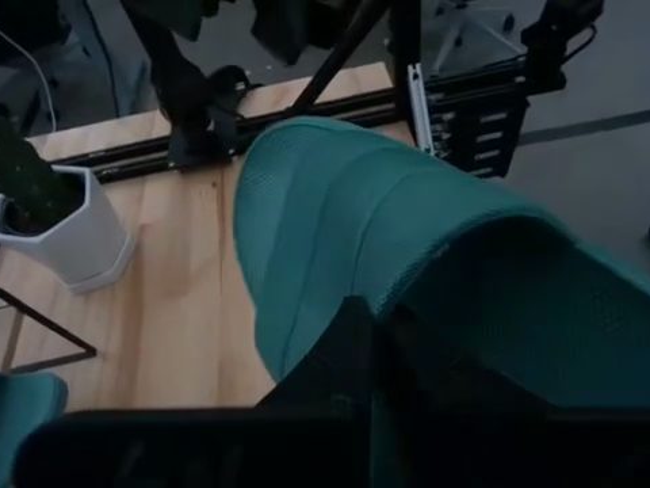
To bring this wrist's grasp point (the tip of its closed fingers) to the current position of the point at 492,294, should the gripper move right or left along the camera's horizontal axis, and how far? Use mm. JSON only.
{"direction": "right", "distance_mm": 44}

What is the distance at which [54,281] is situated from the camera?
69.0 centimetres

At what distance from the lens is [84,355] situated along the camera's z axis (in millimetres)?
602

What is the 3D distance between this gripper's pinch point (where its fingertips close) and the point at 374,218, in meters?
0.028

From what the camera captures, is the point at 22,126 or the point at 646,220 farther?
the point at 22,126

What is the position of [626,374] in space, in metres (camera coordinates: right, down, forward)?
(0.083, 0.036, 0.117)

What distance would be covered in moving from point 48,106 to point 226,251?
2.528 m

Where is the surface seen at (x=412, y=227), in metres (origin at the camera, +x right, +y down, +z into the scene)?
(0.021, -0.004, 0.105)

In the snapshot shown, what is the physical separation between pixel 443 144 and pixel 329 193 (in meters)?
0.723

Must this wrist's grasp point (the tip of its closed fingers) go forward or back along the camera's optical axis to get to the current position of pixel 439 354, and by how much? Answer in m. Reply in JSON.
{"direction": "back", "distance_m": 0.035}

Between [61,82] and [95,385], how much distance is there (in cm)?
276.6

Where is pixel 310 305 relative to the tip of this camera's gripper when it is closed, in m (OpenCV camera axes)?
(-0.017, -0.001, 0.028)

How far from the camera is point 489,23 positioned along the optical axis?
2.416 metres

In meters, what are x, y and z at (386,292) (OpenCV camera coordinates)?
(0.014, 0.011, 0.098)

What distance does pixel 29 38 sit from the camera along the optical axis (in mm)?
2226

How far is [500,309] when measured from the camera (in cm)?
14.6

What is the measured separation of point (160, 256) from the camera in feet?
2.254

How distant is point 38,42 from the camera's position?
7.550ft

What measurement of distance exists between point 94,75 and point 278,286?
3083mm

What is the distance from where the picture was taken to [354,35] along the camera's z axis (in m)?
0.646

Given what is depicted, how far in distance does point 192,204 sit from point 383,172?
0.660m

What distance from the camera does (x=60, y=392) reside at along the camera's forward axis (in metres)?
0.389

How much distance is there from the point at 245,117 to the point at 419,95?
33.7 cm

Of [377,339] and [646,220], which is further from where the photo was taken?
[646,220]

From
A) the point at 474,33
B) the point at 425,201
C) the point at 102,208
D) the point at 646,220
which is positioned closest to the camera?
the point at 425,201

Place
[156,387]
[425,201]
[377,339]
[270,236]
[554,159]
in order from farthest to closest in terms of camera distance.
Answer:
[554,159], [156,387], [270,236], [425,201], [377,339]

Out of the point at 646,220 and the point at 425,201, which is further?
the point at 646,220
